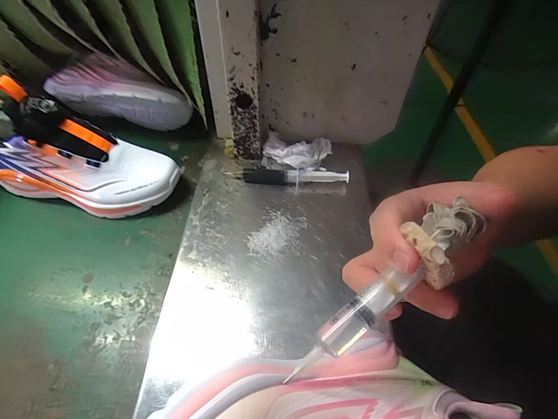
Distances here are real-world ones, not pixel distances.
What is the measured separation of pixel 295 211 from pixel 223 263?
4.49 inches

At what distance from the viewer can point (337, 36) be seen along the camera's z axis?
367mm

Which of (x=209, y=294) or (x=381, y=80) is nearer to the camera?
(x=209, y=294)

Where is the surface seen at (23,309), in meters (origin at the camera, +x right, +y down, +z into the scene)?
(-0.288, 0.112, 0.355)

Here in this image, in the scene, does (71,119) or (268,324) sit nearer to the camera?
(268,324)

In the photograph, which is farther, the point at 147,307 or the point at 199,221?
the point at 199,221

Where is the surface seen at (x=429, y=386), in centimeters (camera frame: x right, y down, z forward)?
(9.9, 11.6, 20.7)

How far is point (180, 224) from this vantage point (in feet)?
1.397

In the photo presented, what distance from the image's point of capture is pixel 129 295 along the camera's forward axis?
365 mm

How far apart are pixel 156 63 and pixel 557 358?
54.7cm

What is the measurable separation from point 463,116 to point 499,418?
166.9 centimetres

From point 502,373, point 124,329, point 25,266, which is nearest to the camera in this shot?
point 502,373

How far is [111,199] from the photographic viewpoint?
41.0 cm

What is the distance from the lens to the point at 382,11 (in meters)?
0.360

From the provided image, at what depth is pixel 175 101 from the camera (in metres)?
0.466

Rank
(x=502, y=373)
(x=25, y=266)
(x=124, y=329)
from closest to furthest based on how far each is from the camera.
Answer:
(x=502, y=373), (x=124, y=329), (x=25, y=266)

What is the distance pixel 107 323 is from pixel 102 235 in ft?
0.402

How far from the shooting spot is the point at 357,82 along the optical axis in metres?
0.405

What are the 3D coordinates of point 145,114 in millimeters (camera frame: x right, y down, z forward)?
(-209, -148, 493)

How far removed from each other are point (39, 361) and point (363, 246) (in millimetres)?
366

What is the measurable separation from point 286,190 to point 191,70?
0.200 m

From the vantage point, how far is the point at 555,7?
74.0 centimetres

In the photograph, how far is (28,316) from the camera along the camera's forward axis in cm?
35.0
